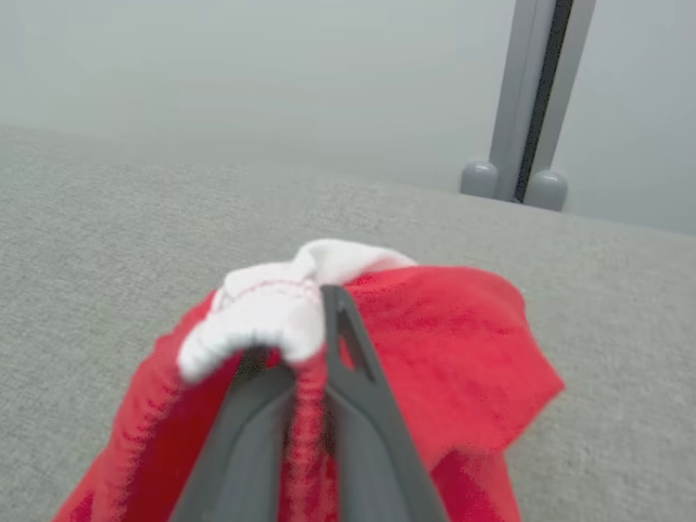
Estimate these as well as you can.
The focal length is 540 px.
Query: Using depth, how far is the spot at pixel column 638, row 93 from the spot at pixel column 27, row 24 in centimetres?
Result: about 77.0cm
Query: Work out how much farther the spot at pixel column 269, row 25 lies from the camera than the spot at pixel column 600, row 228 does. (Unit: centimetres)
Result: about 28.8cm
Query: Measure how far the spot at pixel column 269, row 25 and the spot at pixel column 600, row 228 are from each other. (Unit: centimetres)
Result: about 44.3cm
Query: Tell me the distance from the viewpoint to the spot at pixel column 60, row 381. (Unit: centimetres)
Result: about 19.8cm
